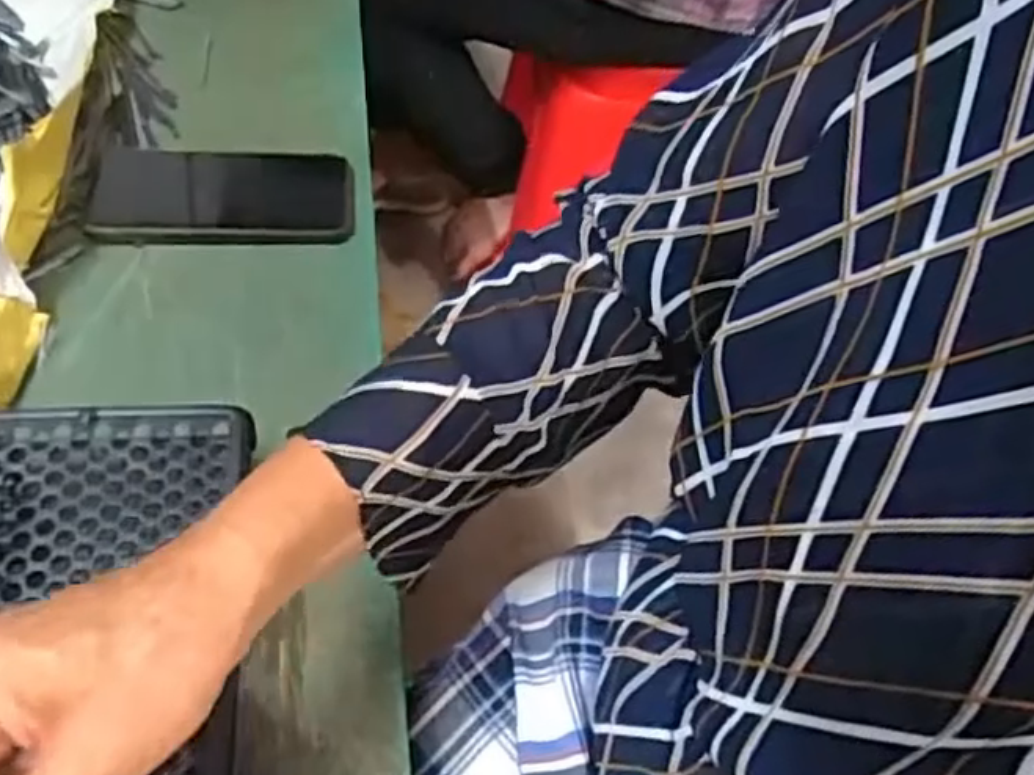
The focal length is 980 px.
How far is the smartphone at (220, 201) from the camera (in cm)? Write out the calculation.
Edges: (89, 192), (354, 204)
Real size across the view ≈ 17.1 cm
Size in pixels = sqrt((354 - 89)^2 + (204 - 192)^2) = 265 px
Depth = focal length * real size / size in pixels = 980 * 17.1 / 265 = 63.2 cm
